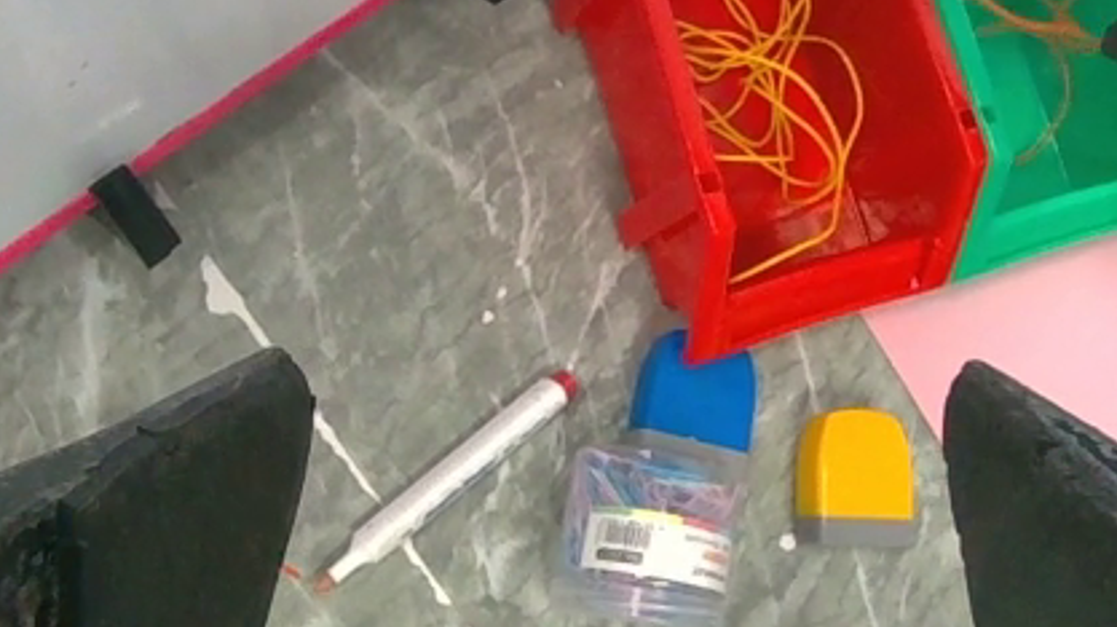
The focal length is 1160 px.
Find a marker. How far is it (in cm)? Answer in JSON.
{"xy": [542, 403], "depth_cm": 41.3}
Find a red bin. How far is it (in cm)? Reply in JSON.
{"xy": [716, 218], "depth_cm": 38.1}
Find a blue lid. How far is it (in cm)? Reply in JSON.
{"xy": [692, 397], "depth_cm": 42.4}
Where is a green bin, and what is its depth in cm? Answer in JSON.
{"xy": [1086, 188], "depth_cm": 49.3}
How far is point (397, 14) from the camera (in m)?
0.436
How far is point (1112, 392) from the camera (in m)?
0.530
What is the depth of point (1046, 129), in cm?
54.6
